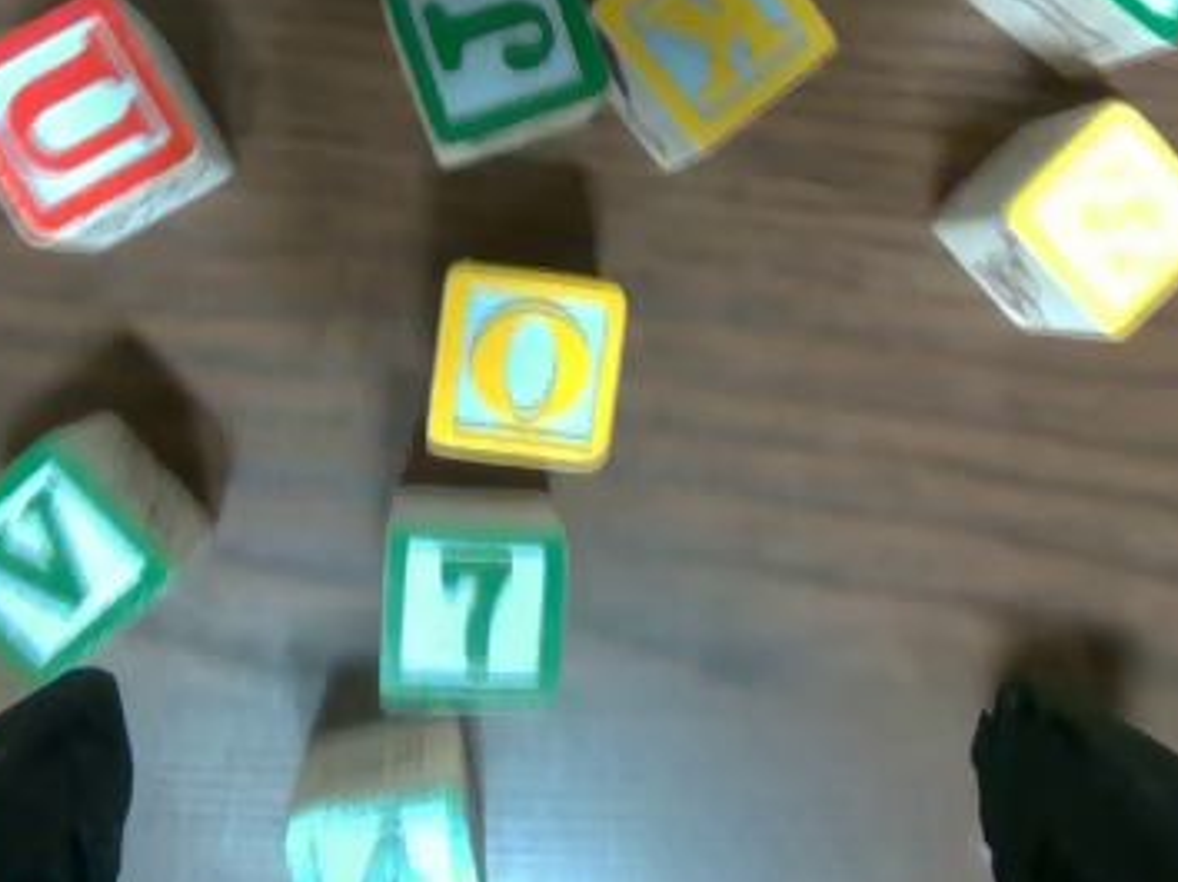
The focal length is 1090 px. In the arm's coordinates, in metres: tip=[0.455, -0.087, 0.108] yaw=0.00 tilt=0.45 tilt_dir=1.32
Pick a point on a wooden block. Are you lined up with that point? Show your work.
Wooden block: pixel (713, 28)
Spot straight below the gripper: (480, 544)
Error right in the picture: about 0.037 m
Error up in the picture: about 0.084 m
Picture right, in the arm's axes = (cos(yaw), sin(yaw)) = (cos(0.00), sin(0.00)) = (1.000, 0.000)
Picture up, in the arm's axes = (-sin(yaw), cos(yaw)) = (0.000, 1.000)
Move = error right * picture right + error up * picture up = 0.037 * (1.000, 0.000) + 0.084 * (0.000, 1.000) = (0.037, 0.084) m
Goal = tip + move = (0.455, -0.087) + (0.037, 0.084) = (0.492, -0.003) m
Length of the move = sqrt(0.037^2 + 0.084^2) = 0.092 m
Lined up (within 0.02 m)? 0.092 >= 0.02, so no
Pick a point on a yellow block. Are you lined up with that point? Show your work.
Yellow block: pixel (534, 321)
Spot straight below the gripper: (480, 544)
Error right in the picture: about 0.008 m
Error up in the picture: about 0.036 m
Picture right, in the arm's axes = (cos(yaw), sin(yaw)) = (cos(0.00), sin(0.00)) = (1.000, 0.000)
Picture up, in the arm's axes = (-sin(yaw), cos(yaw)) = (0.000, 1.000)
Move = error right * picture right + error up * picture up = 0.008 * (1.000, 0.000) + 0.036 * (0.000, 1.000) = (0.008, 0.036) m
Goal = tip + move = (0.455, -0.087) + (0.008, 0.036) = (0.463, -0.051) m
Length of the move = sqrt(0.008^2 + 0.036^2) = 0.037 m
Lined up (within 0.02 m)? 0.037 >= 0.02, so no
